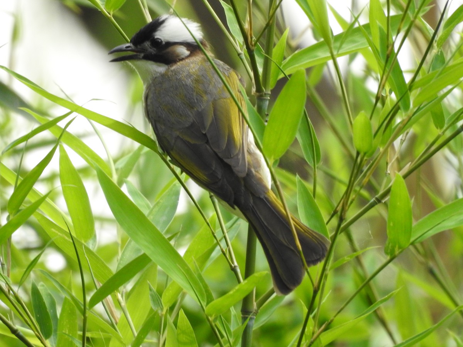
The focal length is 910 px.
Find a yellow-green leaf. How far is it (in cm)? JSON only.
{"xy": [76, 198], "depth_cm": 48.6}
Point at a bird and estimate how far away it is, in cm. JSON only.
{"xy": [215, 139], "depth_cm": 60.9}
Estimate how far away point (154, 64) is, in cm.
73.0
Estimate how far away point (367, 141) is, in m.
0.405
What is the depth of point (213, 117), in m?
0.621
